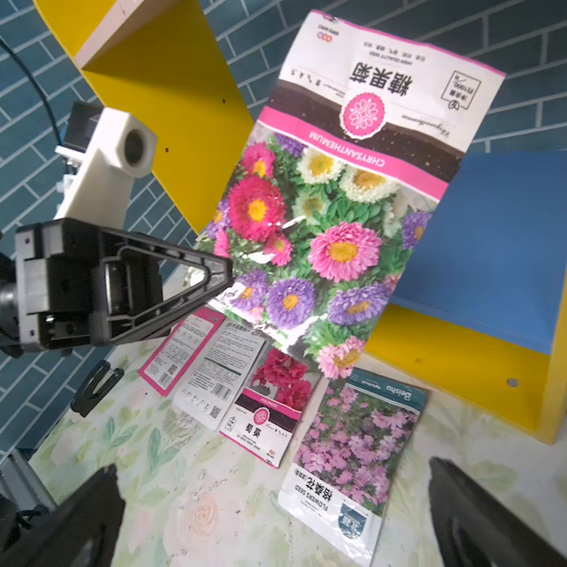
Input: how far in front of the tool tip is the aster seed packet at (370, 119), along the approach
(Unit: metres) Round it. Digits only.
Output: 0.15
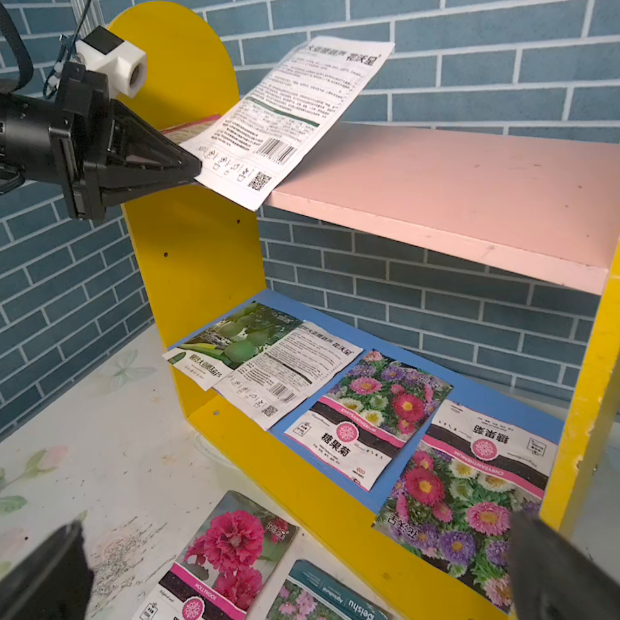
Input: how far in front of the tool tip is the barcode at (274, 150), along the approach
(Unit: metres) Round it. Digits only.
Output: 0.31
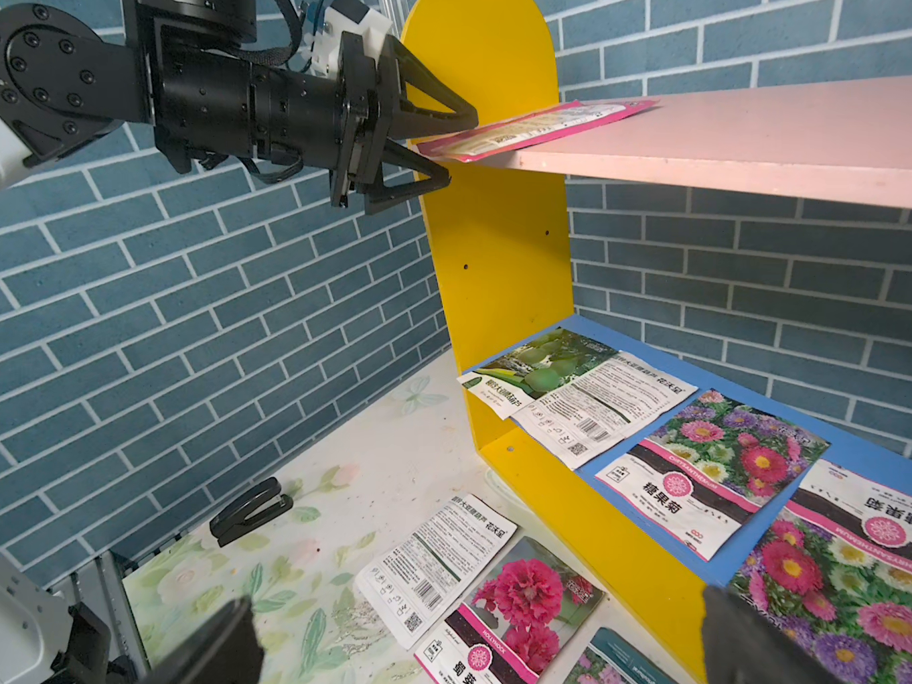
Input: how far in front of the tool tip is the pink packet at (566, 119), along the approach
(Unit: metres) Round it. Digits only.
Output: 0.34
